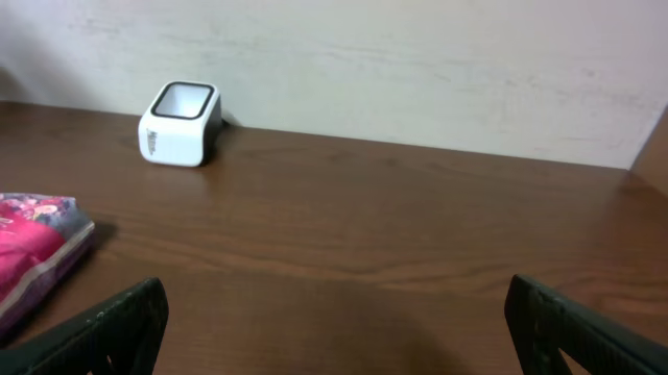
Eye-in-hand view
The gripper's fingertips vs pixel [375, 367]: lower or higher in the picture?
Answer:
Higher
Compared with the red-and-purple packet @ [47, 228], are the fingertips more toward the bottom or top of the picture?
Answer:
Bottom
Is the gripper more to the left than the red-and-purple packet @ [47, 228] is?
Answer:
No
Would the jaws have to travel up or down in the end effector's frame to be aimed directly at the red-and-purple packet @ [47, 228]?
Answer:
down
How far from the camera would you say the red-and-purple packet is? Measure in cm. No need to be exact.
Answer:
27
